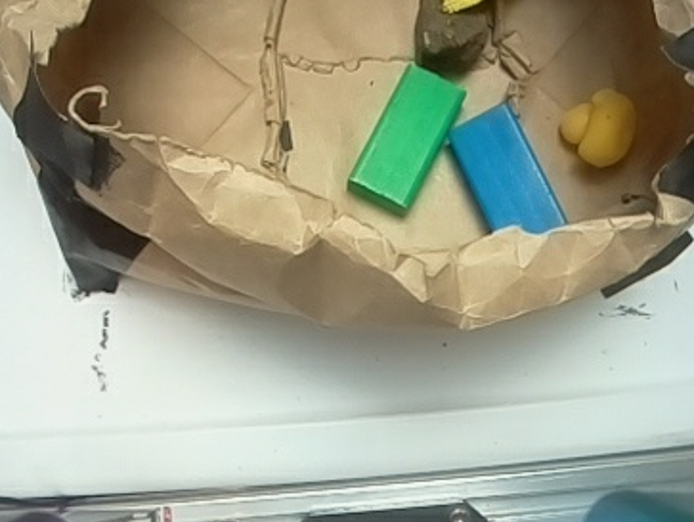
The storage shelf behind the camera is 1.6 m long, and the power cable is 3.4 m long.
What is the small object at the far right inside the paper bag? A yellow rubber duck-like toy
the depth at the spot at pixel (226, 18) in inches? 12.0 inches
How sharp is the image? It is a little soft, with fine details slightly blurred.
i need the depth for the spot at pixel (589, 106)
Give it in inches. 11.6 inches
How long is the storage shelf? 1.6 m
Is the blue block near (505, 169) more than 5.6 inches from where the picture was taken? yes
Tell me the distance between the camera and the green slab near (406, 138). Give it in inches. 11.3 inches
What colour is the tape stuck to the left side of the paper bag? Black
